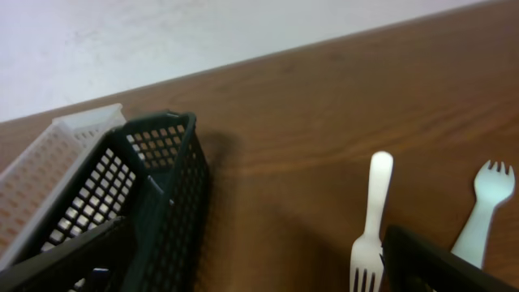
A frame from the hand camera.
Input: If arms enter from the left and right edges of the photo and the nearer arm always does the grasp, should the right arm take the black lattice basket at (139, 181)?
Output: No
Input: Using clock directions with 12 straight ahead, is the black lattice basket at (139, 181) nearer 3 o'clock or 9 o'clock for someone in front of the camera facing it?
Output: 3 o'clock
